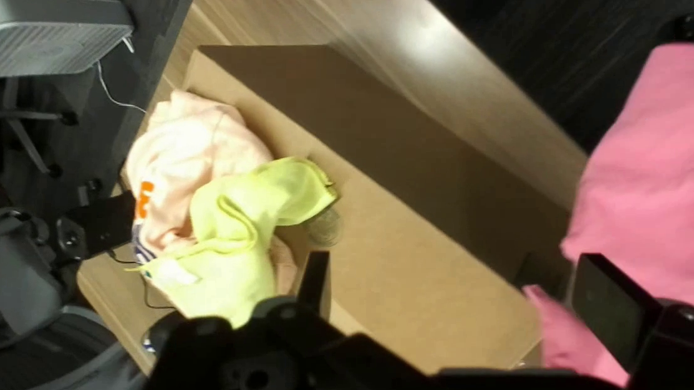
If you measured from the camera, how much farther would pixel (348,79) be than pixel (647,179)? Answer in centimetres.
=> About 38.6 centimetres further away.
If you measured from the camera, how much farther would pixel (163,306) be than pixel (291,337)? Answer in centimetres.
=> About 106.2 centimetres further away.
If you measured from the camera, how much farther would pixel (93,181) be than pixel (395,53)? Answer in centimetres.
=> About 185.9 centimetres further away.
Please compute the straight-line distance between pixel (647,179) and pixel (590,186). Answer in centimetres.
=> Roughly 3.0 centimetres.
